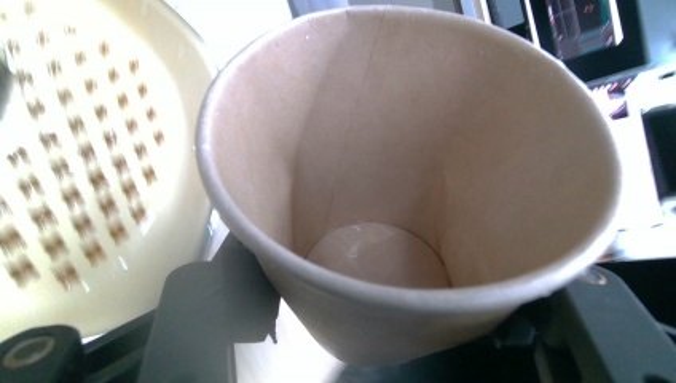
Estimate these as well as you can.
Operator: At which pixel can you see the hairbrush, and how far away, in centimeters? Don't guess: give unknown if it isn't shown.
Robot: unknown
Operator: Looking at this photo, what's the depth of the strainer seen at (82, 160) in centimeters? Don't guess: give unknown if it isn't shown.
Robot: approx. 13.4 centimetres
